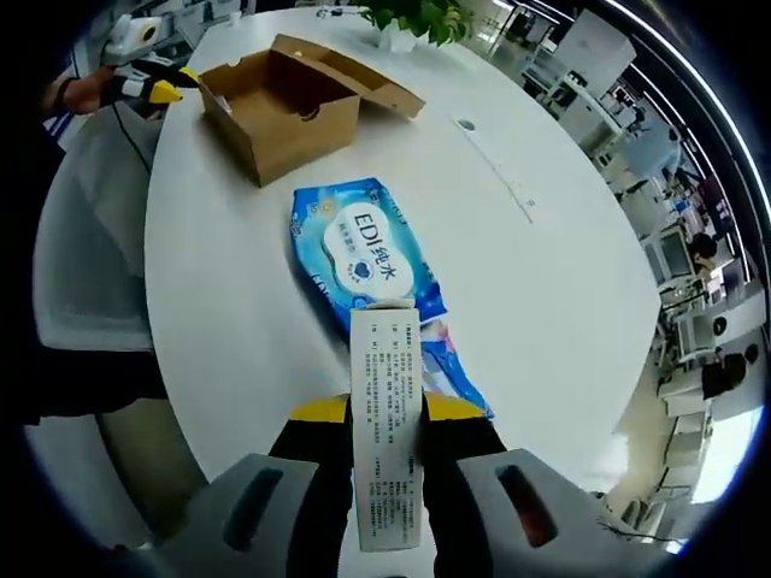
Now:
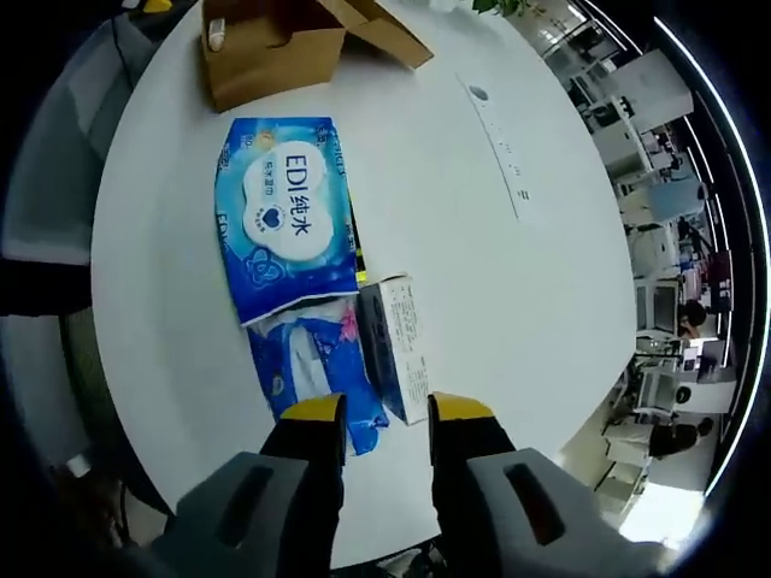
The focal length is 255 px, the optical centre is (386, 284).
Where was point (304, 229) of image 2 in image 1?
[391, 274]
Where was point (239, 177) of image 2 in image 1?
[316, 241]
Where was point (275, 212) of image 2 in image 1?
[363, 265]
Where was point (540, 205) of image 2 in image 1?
[546, 208]
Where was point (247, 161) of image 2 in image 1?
[319, 227]
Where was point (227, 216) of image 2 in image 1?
[320, 275]
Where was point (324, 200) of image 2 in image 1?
[398, 247]
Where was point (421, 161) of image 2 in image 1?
[448, 199]
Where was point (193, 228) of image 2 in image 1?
[275, 295]
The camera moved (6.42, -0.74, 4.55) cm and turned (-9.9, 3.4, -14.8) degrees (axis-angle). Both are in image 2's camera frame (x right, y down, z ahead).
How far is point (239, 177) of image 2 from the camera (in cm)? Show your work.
In image 1: (316, 241)
Lens distortion: too large to triangulate
Depth ~ 17.6 cm
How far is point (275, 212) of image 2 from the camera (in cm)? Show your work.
In image 1: (363, 265)
Lens distortion: too large to triangulate
Depth ~ 18.4 cm
